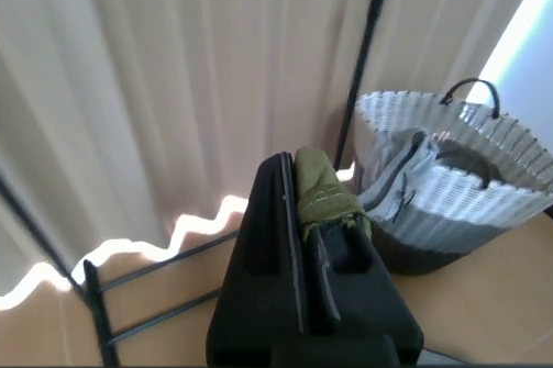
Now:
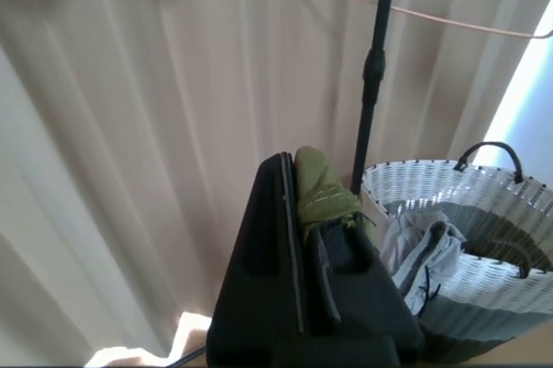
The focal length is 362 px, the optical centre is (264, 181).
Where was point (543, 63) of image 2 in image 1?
[538, 15]
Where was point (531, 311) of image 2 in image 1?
[487, 223]
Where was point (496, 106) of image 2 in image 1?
[489, 56]
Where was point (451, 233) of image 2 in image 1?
[429, 146]
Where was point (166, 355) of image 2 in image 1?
[166, 247]
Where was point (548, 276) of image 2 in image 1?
[505, 188]
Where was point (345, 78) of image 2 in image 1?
[353, 2]
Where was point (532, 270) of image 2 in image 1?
[492, 181]
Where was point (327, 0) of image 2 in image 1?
out of view
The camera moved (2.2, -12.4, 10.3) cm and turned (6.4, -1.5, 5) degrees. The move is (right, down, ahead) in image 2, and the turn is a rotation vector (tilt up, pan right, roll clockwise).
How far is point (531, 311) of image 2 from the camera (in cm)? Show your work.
Match in image 1: (487, 223)
Lens distortion: small
With the camera's turn undone = (487, 223) rotated by (-6.4, 1.5, -5) degrees = (509, 245)
Parallax in y = 245 - 311 = -66 px
Pixels from centre = 245 - 181 = 64 px
Depth = (focal length * move down - pixels from centre * move ahead) / parallax = (362 * (-12.4) - 64 * 10.3) / (-66) = (-4488.8 - 659.2) / (-66) = -5148 / (-66) = 78.0 cm
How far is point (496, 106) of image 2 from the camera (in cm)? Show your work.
Match in image 1: (489, 56)
Lens distortion: small
With the camera's turn undone = (489, 56) rotated by (-6.4, 1.5, -5) degrees = (484, 79)
Parallax in y = 79 - 106 = -27 px
Pixels from centre = 79 - 181 = -102 px
Depth = (focal length * move down - pixels from centre * move ahead) / parallax = (362 * (-12.4) - (-102) * 10.3) / (-27) = (-4488.8 - (-1050.6)) / (-27) = -3438.2 / (-27) = 127.3 cm
